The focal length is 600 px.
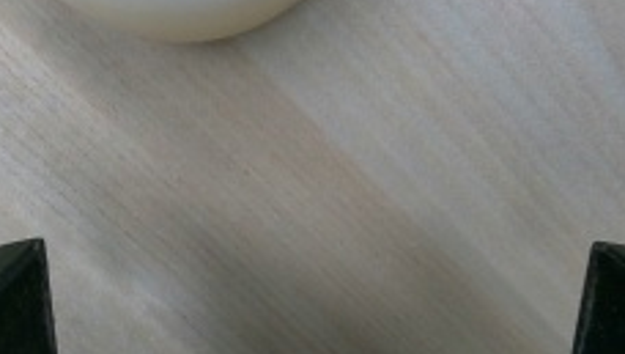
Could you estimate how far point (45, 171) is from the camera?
119 mm

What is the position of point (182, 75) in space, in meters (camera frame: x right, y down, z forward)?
(-0.026, -0.020, 0.119)

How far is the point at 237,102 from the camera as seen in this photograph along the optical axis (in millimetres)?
121

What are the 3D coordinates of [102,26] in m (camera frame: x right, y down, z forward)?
(-0.041, -0.030, 0.117)

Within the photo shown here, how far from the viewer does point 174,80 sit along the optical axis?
0.12 m

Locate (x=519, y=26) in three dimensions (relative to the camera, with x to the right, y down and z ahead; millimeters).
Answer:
(40, -29, 124)

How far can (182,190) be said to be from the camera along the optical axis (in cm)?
12.3

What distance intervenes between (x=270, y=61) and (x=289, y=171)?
0.02 meters

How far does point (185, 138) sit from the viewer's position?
12.1 cm

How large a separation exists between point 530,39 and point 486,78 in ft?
0.04

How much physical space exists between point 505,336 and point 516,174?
0.120 feet

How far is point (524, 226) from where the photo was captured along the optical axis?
131 millimetres

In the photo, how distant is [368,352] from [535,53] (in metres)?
0.07

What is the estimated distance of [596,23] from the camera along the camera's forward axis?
0.12 m

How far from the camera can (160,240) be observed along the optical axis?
0.12 meters

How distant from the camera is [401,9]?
0.12 metres

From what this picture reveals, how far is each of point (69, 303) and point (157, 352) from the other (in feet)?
0.07
